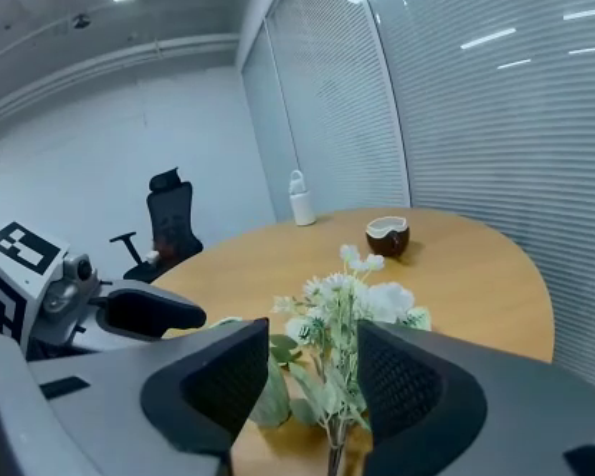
Q1. Which is closer: the surface at x=449, y=320, the surface at x=188, y=320?
1: the surface at x=188, y=320
2: the surface at x=449, y=320
A1. 1

Q2. Which is closer: the surface at x=167, y=195, the surface at x=450, y=211?
1: the surface at x=167, y=195
2: the surface at x=450, y=211
A2. 2

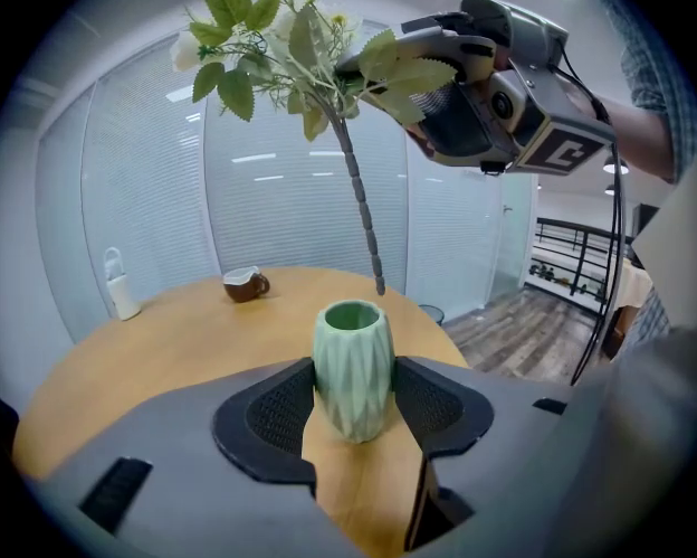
Q3. Which is closer: the surface at x=393, y=275, the surface at x=328, y=204?
1: the surface at x=393, y=275
2: the surface at x=328, y=204
A3. 2

Q4. Which is closer: the surface at x=264, y=221, the surface at x=503, y=245?
1: the surface at x=503, y=245
2: the surface at x=264, y=221
A4. 2

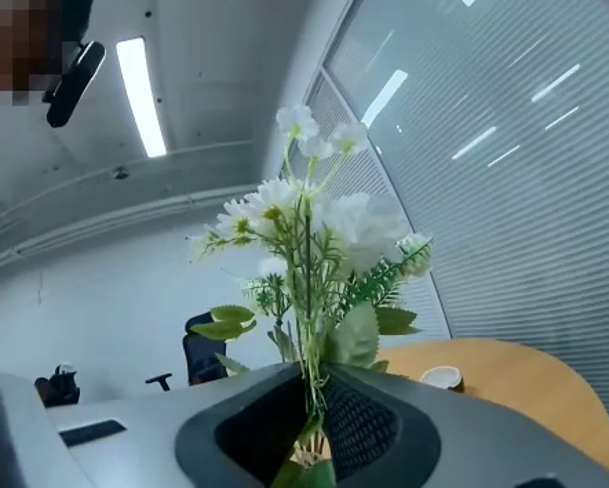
Q5. Which is closer: the surface at x=256, y=181, the surface at x=234, y=105?
1: the surface at x=256, y=181
2: the surface at x=234, y=105
A5. 2

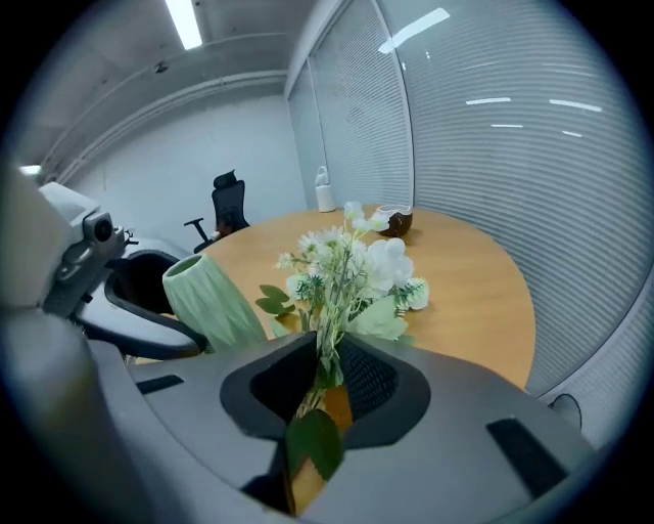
Q6. Which is closer: the surface at x=423, y=232, the surface at x=266, y=151?
1: the surface at x=423, y=232
2: the surface at x=266, y=151
A6. 1

